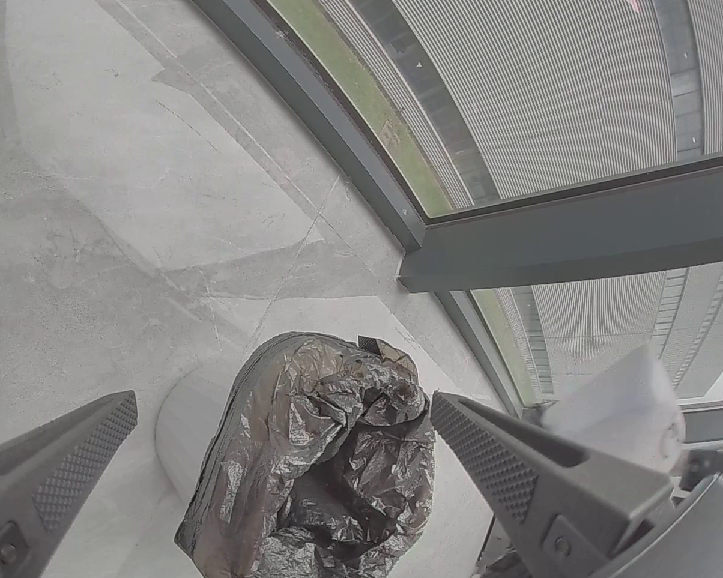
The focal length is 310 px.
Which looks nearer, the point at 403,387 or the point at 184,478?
the point at 403,387

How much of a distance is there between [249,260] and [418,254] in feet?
1.428

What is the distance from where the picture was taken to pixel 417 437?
30.1cm

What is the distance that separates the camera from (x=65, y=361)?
227mm

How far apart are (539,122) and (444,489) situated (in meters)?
1.077

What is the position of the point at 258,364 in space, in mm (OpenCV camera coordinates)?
(-68, 53, 203)

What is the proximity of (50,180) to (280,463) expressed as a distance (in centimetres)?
34.2

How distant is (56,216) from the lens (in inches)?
8.37

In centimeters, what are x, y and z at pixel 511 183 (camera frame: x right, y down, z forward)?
(31.1, -20.1, 60.0)

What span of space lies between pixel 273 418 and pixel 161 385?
231 mm

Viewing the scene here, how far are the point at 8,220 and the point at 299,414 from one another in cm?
32.9

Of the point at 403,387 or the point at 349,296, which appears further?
the point at 349,296

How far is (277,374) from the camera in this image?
196mm

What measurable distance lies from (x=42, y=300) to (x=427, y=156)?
26.39 inches

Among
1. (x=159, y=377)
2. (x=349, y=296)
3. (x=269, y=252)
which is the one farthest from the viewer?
(x=349, y=296)

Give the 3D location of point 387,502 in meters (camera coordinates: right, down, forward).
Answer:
(0.038, 0.227, 0.310)

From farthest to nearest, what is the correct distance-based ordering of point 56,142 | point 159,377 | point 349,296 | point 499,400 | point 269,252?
point 499,400, point 349,296, point 269,252, point 159,377, point 56,142

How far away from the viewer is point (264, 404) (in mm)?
184

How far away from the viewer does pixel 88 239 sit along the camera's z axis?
24.4 cm

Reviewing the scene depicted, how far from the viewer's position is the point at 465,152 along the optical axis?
57.3 centimetres

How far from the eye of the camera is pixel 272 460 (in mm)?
162

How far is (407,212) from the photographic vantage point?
697 millimetres
